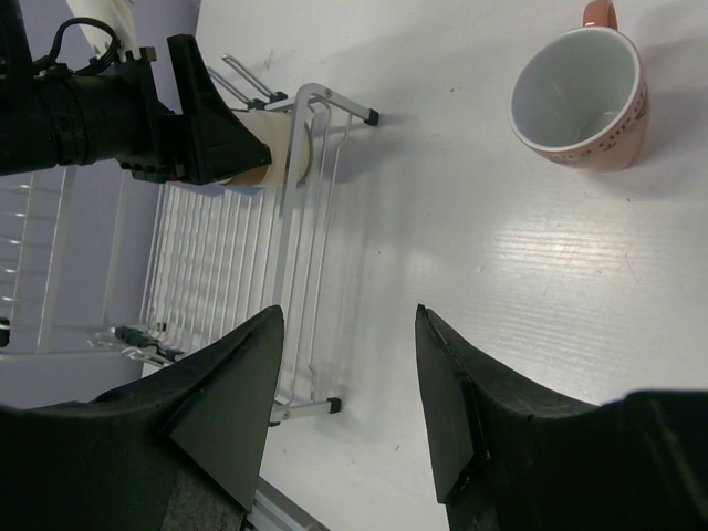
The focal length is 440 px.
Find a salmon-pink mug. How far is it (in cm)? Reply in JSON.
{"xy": [579, 104], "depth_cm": 28.4}
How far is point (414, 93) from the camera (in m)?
0.416
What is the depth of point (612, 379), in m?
0.281
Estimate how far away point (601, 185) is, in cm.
29.8
